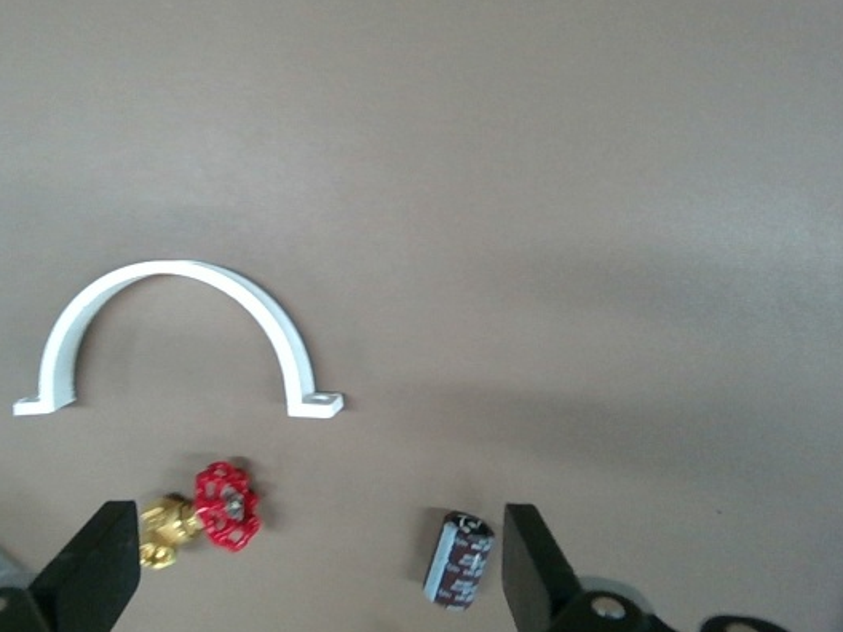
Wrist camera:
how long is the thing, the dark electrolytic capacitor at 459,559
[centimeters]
Approximately 5 centimeters.
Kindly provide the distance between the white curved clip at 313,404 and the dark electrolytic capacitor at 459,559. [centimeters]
About 12 centimeters apart.
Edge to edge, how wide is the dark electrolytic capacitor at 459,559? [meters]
About 0.03 meters.
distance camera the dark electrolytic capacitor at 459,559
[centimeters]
Somewhere near 35 centimeters.
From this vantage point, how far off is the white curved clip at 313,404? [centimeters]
Its depth is about 35 centimeters.
